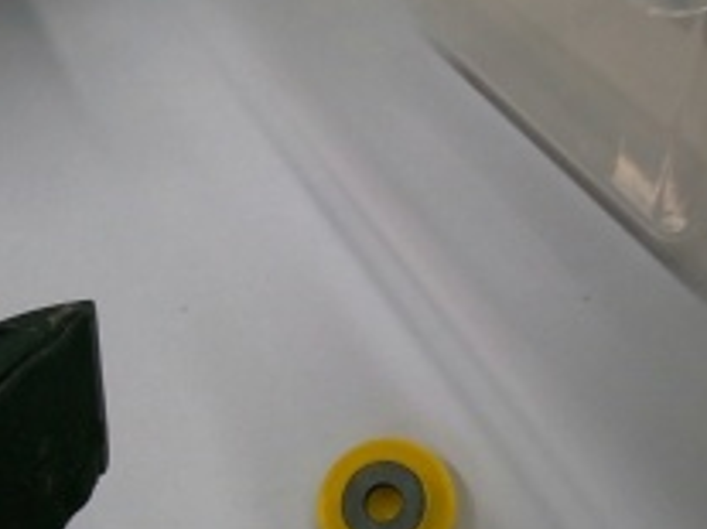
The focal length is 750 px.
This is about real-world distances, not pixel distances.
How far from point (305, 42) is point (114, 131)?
7.1 centimetres

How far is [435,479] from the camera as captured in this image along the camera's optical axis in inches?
6.21

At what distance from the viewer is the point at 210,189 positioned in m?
0.23

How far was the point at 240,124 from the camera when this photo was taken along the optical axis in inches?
9.42

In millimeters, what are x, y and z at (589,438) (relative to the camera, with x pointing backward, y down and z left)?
(-162, 39, -52)

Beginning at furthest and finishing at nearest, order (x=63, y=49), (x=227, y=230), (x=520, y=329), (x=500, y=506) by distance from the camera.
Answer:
(x=63, y=49), (x=227, y=230), (x=520, y=329), (x=500, y=506)

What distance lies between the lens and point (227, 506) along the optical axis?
0.555 ft

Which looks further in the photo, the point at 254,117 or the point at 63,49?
the point at 63,49

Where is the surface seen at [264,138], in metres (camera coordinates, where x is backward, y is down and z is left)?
(-0.234, -0.039, 0.027)

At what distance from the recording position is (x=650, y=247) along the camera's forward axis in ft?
0.61

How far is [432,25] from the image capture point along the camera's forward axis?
8.41 inches

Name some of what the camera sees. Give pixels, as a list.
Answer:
- yellow ring (387, 510)

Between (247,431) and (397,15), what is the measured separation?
0.15m

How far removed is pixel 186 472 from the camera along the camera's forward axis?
176 mm

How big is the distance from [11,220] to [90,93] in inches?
2.18

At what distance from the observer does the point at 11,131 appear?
0.26 metres

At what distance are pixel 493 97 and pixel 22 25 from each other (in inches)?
7.40
